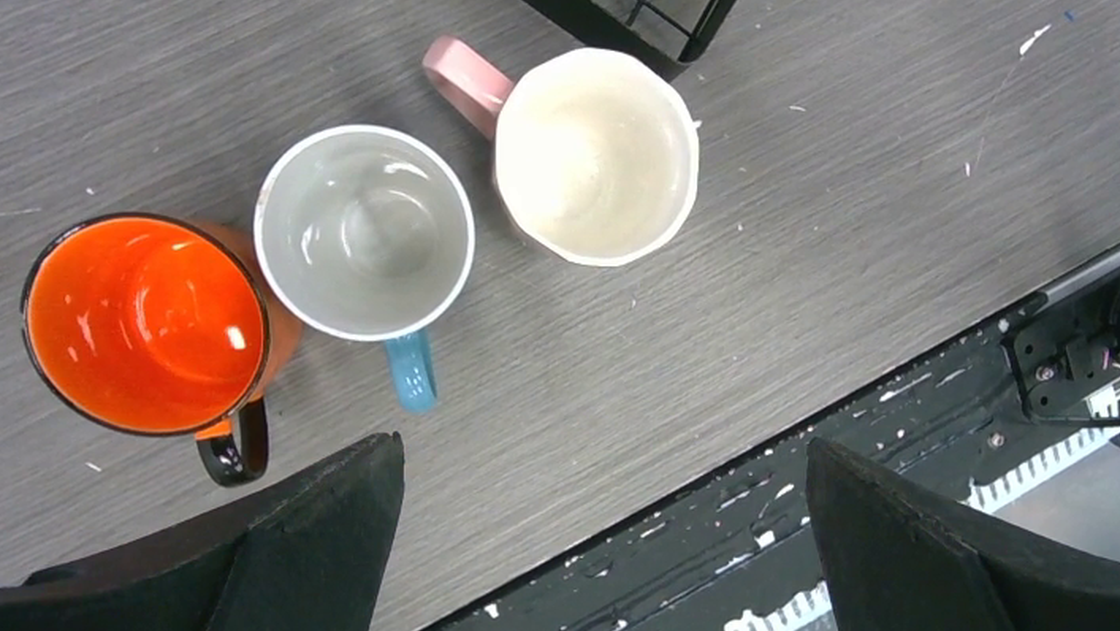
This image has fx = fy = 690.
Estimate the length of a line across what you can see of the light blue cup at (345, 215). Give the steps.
Physical span ≈ 8.1 cm
Edge pixels: (279, 159), (449, 304)
Apparent span = √((449 − 279)² + (304 − 159)²) = 223 px
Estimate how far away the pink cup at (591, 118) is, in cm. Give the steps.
Physical span ≈ 7.6 cm
Edge pixels: (494, 175), (662, 77)
Apparent span = √((662 − 494)² + (175 − 77)²) = 194 px
Depth = focal length × physical span ÷ apparent span = 690 × 7.6 ÷ 194 = 27.0 cm
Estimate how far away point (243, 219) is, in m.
0.344
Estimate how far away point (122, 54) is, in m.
0.320
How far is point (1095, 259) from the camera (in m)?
0.471
